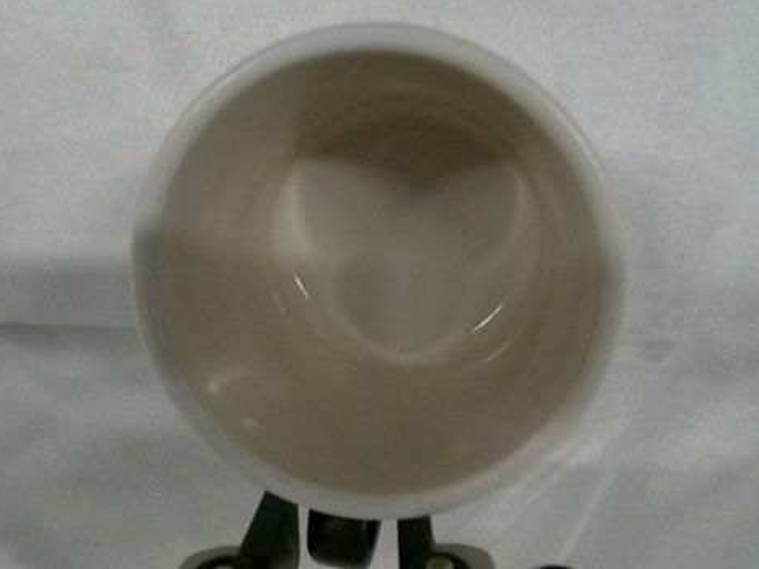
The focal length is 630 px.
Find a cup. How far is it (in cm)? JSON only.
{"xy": [377, 245], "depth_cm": 19.8}
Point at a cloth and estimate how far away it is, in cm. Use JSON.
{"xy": [719, 33], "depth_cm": 19.5}
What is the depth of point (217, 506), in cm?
22.8
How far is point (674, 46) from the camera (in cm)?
19.7
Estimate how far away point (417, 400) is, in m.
0.171
